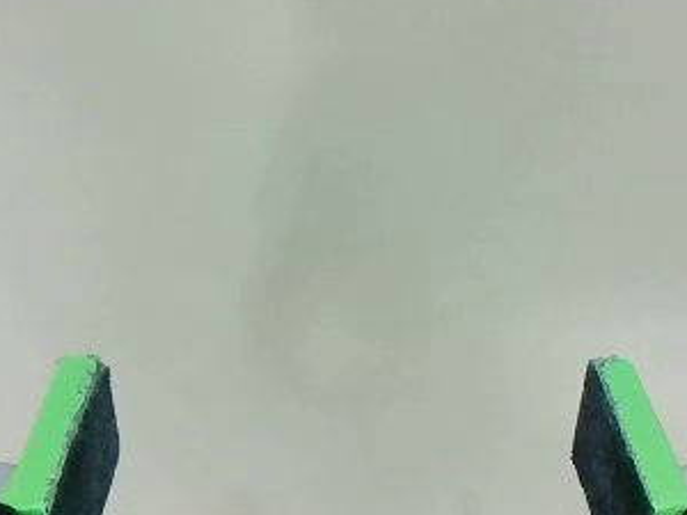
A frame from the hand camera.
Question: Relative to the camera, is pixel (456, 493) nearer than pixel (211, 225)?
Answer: no

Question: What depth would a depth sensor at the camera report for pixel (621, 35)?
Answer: 30.9 cm

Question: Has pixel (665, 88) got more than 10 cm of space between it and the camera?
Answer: yes

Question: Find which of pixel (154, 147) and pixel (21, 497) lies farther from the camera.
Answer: pixel (154, 147)

